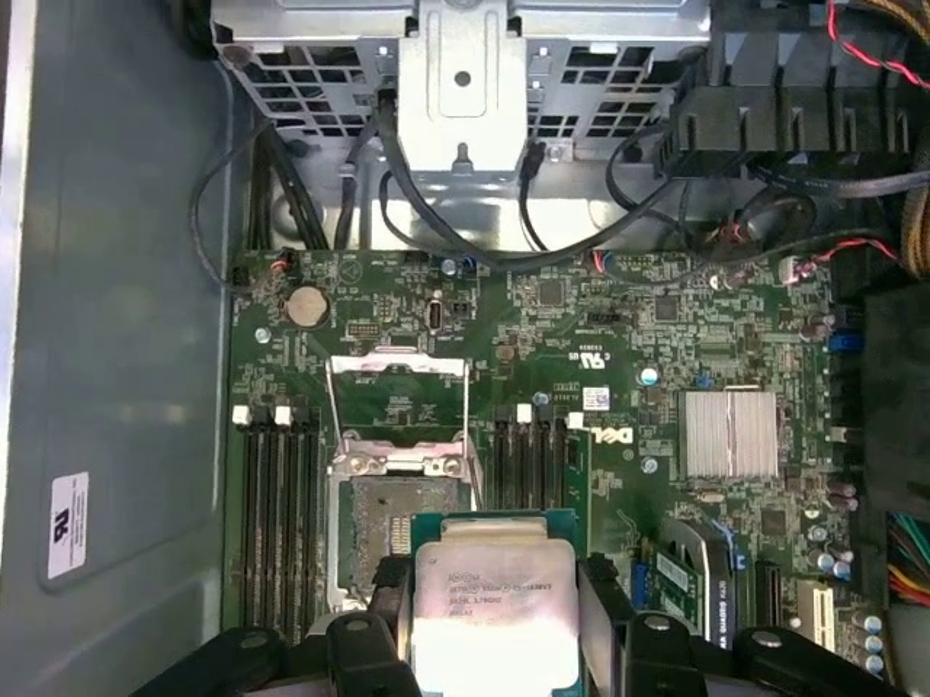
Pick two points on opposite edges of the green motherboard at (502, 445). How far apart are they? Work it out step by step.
Physical span ≈ 29.9 cm
Edges: (230, 436), (830, 458)
Span in pixels = √((830 - 230)² + (458 - 436)²) = 600 px
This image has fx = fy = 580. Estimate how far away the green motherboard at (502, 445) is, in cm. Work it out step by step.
Depth = focal length × physical span / span in pixels = 580 × 29.9 / 600 = 28.9 cm
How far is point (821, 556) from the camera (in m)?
0.276
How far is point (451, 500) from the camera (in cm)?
28.3
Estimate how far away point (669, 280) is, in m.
0.283
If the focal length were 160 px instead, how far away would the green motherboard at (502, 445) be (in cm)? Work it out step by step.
Depth = focal length × physical span / span in pixels = 160 × 29.9 / 600 = 8.0 cm
